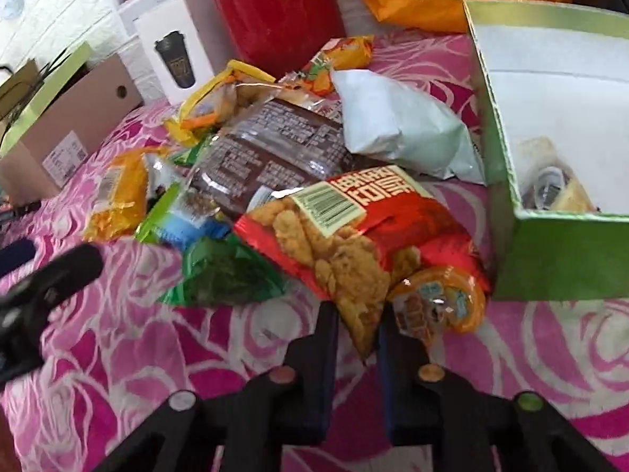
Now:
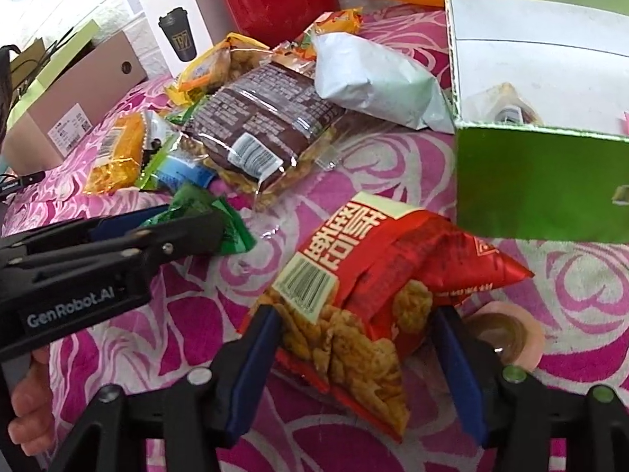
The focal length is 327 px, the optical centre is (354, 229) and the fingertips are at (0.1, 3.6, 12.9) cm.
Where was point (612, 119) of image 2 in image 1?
out of view
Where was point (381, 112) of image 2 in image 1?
[409, 162]
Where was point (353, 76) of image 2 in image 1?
[384, 127]
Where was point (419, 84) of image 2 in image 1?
[449, 133]
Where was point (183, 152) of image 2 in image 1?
[192, 207]
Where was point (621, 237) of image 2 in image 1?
out of view
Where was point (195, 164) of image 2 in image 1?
[205, 217]
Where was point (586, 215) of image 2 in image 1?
[620, 279]
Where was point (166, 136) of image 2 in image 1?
[170, 183]
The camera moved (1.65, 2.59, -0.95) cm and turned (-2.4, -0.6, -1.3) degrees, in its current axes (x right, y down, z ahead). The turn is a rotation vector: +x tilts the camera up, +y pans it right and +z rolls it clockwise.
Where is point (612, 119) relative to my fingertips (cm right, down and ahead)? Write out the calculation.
Same point in image 1: out of view, so can't triangulate
Depth ≈ 16.2 cm
Right of the camera ≈ 17.7 cm
Down from the camera ≈ -7.5 cm
From the fingertips = (right, down, depth) - fingertips = (17.7, -7.5, 16.2) - (0.1, 3.6, 12.9) = (17.6, -11.1, 3.3) cm
Between the fingers? no
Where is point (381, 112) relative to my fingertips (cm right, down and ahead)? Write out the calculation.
Same point in image 1: (409, 162)
Lens distortion: too large to triangulate
Depth ≈ 17.4 cm
Right of the camera ≈ 1.5 cm
Down from the camera ≈ -6.6 cm
From the fingertips = (right, down, depth) - fingertips = (1.5, -6.6, 17.4) - (0.1, 3.6, 12.9) = (1.4, -10.2, 4.5) cm
Between the fingers? no
